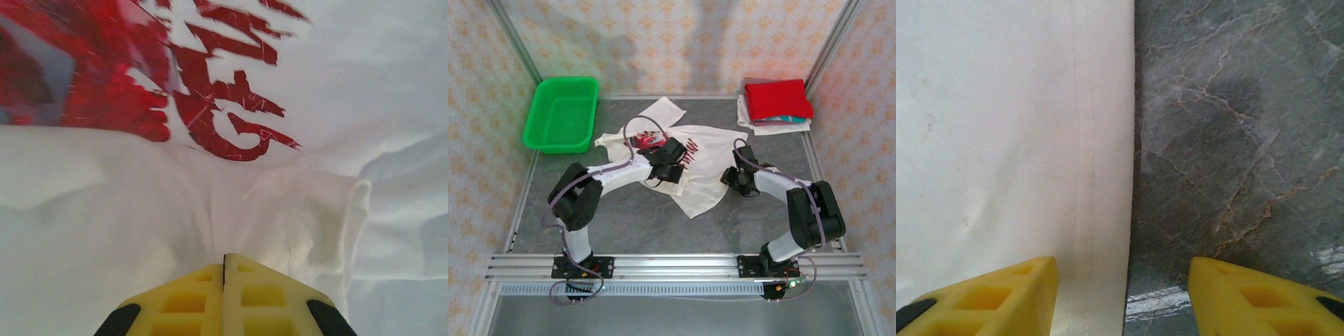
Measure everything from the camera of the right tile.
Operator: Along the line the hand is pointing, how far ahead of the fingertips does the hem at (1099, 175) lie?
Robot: Approx. 0.6 inches.
